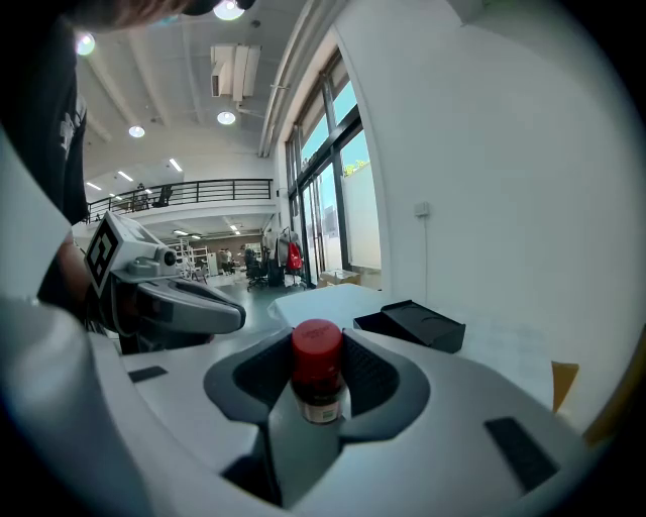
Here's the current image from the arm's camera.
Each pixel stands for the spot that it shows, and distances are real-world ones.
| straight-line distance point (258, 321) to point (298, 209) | 2.77 m |
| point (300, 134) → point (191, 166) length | 3.84 m |
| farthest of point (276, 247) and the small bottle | Point (276, 247) |
